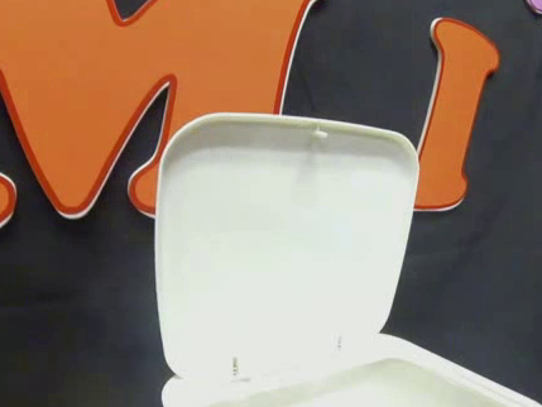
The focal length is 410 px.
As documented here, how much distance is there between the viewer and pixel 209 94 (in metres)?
0.339

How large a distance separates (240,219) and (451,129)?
0.405 meters

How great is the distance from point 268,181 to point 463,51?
445mm

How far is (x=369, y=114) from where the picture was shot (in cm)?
45.3

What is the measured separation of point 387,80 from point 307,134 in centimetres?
25.7

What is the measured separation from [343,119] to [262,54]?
12.6cm

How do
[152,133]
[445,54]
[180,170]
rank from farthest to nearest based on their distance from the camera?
[445,54] > [152,133] > [180,170]

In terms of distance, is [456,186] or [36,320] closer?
[36,320]

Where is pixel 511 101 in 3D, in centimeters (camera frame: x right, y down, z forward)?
(40.8, -22.3, 60.6)

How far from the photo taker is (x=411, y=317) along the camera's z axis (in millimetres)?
555

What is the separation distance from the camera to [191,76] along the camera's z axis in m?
0.327

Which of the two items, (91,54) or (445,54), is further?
(445,54)

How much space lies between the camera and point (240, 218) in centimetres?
25.5

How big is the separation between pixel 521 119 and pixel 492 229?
0.246 meters

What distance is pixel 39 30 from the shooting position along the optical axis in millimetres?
243

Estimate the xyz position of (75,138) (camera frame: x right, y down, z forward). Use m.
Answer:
(-0.149, -0.061, 0.281)

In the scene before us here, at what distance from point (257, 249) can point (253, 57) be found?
210 mm

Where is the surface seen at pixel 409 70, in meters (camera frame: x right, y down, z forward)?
(0.170, -0.201, 0.477)

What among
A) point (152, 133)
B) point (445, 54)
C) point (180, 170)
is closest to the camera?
point (180, 170)

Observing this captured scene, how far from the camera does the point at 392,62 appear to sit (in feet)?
1.498

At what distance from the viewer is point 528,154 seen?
25.45 inches

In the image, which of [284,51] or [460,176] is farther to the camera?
[460,176]

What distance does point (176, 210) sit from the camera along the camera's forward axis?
236mm
